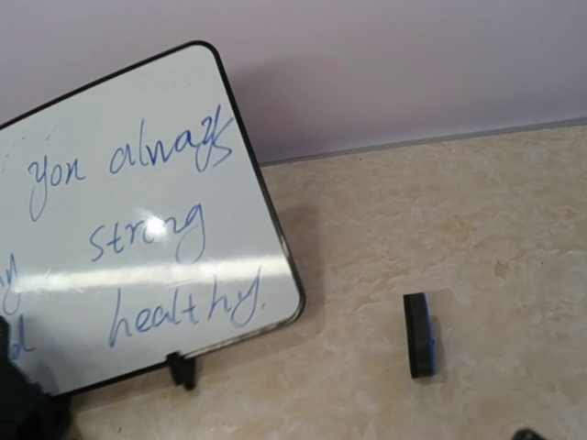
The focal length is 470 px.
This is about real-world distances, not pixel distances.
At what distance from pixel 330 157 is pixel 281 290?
28.0 cm

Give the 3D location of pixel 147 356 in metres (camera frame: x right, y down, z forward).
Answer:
(-0.136, 0.131, 0.431)

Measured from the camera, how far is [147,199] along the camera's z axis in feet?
1.46

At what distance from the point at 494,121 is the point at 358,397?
0.44 m

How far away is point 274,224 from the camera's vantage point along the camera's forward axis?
44.1 centimetres

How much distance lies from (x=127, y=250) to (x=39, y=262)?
3.89 inches

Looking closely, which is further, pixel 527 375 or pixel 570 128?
pixel 570 128

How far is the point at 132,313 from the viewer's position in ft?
1.43

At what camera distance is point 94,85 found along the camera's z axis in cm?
46.0

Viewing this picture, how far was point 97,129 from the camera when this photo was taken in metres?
0.46

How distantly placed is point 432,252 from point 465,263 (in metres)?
0.04

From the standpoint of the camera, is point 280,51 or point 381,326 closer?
point 381,326

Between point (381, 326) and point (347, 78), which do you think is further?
point (347, 78)

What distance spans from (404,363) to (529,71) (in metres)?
0.42

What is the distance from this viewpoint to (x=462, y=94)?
23.62 inches

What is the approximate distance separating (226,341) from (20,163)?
0.939ft

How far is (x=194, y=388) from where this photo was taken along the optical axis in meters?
0.43

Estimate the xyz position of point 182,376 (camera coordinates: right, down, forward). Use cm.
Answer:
(-10.0, 14.7, 42.3)

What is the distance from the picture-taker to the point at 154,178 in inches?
17.63

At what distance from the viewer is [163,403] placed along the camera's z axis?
42.5 centimetres

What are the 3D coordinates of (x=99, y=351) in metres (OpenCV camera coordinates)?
(-0.186, 0.129, 0.433)
